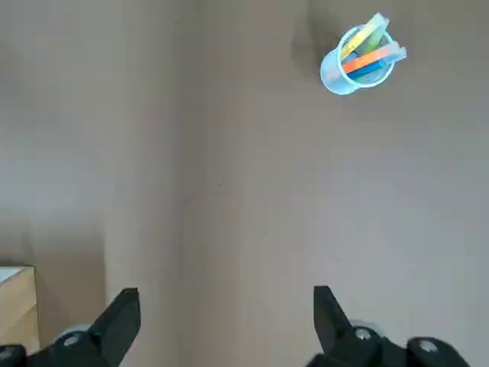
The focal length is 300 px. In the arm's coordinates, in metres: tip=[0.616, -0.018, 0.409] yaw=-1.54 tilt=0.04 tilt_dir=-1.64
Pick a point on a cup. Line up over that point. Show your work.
Cup: pixel (359, 61)
Going straight down, the gripper lands at: (232, 188)
Gap right in the picture ≈ 0.200 m
Gap up in the picture ≈ 0.208 m
Picture right, in the arm's axes = (cos(yaw), sin(yaw)) = (cos(-1.54), sin(-1.54)) = (0.031, -1.000)
Picture up, in the arm's axes = (-sin(yaw), cos(yaw)) = (1.000, 0.031)
Move = gap right * picture right + gap up * picture up = 0.200 * (0.031, -1.000) + 0.208 * (1.000, 0.031) = (0.214, -0.194) m
Goal = tip + move = (0.616, -0.018) + (0.214, -0.194) = (0.830, -0.212) m
Distance to move = sqrt(0.214^2 + (-0.194)^2) = 0.289 m
Lined up already (within 0.02 m)? 0.289 >= 0.02, so no
